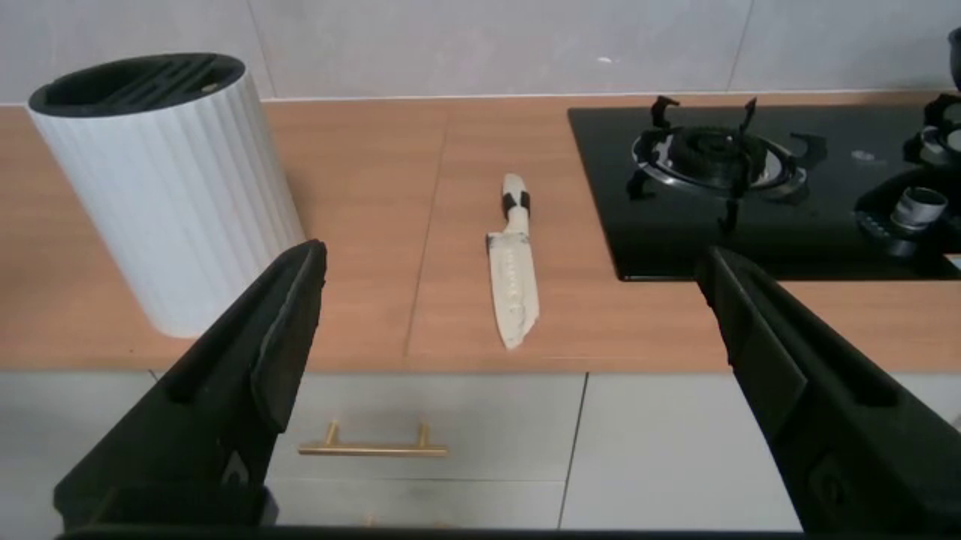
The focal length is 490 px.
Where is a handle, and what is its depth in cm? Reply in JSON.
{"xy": [328, 447], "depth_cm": 46.9}
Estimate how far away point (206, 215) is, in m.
0.361
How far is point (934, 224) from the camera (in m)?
0.511
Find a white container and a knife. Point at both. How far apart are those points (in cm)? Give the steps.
White container: pixel (152, 125), depth ≈ 31.2 cm
Knife: pixel (508, 245), depth ≈ 47.3 cm
Offset in the image plane ≈ 24.6 cm
Depth offset = 47.3 - 31.2 = 16.1 cm
Distance = sqrt(offset in the image plane^2 + depth offset^2) = sqrt(24.6^2 + 16.1^2) = 29.4 cm
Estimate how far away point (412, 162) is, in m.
0.645
